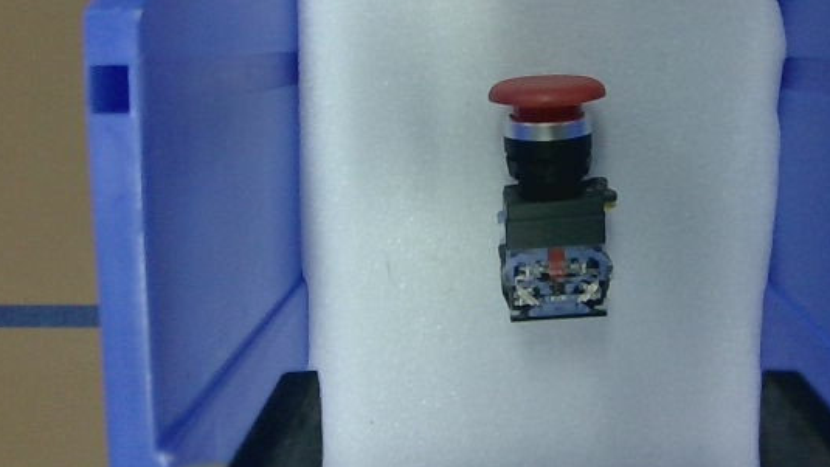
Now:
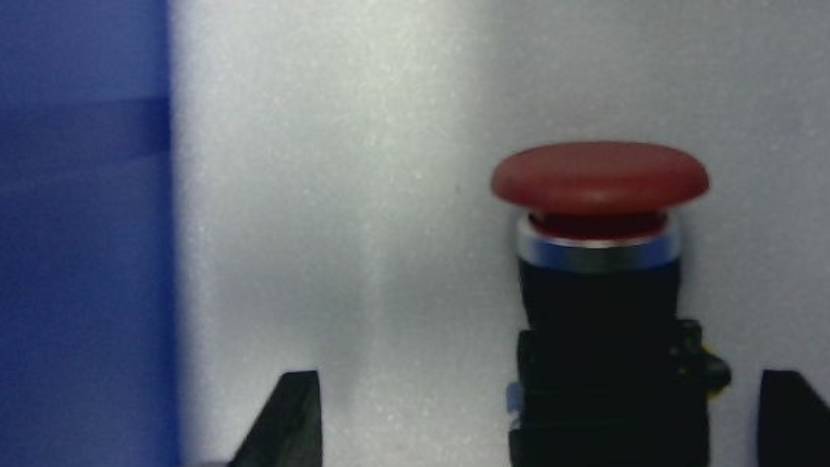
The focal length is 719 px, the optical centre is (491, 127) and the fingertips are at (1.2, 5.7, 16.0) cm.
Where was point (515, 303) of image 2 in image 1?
[502, 167]
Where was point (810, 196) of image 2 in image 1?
[671, 106]
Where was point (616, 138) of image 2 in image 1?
[559, 73]
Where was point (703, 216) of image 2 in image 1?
[610, 119]
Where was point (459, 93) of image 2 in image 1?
[468, 49]
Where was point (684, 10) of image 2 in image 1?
out of view
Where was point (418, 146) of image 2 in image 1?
[444, 79]
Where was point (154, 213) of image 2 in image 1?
[291, 119]
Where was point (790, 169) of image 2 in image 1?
[659, 91]
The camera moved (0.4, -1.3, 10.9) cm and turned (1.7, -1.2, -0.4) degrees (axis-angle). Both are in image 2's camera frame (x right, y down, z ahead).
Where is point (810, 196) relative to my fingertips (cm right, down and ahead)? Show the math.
Same point in image 1: (671, 106)
Lens distortion: small
With the camera's turn undone = (671, 106) rotated by (-1.7, 1.2, 0.4) degrees = (687, 129)
Shift in x = 687 - 810 = -123 px
Pixels from centre = 687 - 491 = 196 px
Depth = (focal length × move right - pixels from centre × move ahead) / shift = (719 × 0.4 - 196 × 10.9) / (-123) = (287.6 - 2136.4) / (-123) = -1848.8 / (-123) = 15.0 cm
Right of the camera = (x - centre x) × depth / focal length = (810 - 491) × 15.0 / 719 = 6.7 cm
Down from the camera = (y - centre y) × depth / focal length = (196 - 127) × 15.0 / 719 = 1.4 cm
From the fingertips = (right, down, depth) - fingertips = (6.7, 1.4, 15.0) - (1.2, 5.7, 16.0) = (5.5, -4.3, -1.0) cm
Is that point where the fingertips would close? no
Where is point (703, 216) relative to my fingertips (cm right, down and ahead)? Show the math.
Same point in image 1: (610, 119)
Lens distortion: small
With the camera's turn undone = (610, 119) rotated by (-1.7, 1.2, 0.4) degrees = (626, 141)
Shift in x = 626 - 703 = -77 px
Pixels from centre = 626 - 491 = 135 px
Depth = (focal length × move right - pixels from centre × move ahead) / shift = (719 × 0.4 - 135 × 10.9) / (-77) = (287.6 - 1471.5) / (-77) = -1183.9 / (-77) = 15.4 cm
Right of the camera = (x - centre x) × depth / focal length = (703 - 491) × 15.4 / 719 = 4.5 cm
Down from the camera = (y - centre y) × depth / focal length = (216 - 127) × 15.4 / 719 = 1.9 cm
From the fingertips = (right, down, depth) - fingertips = (4.5, 1.9, 15.4) - (1.2, 5.7, 16.0) = (3.3, -3.8, -0.6) cm
Is that point where the fingertips would close? no
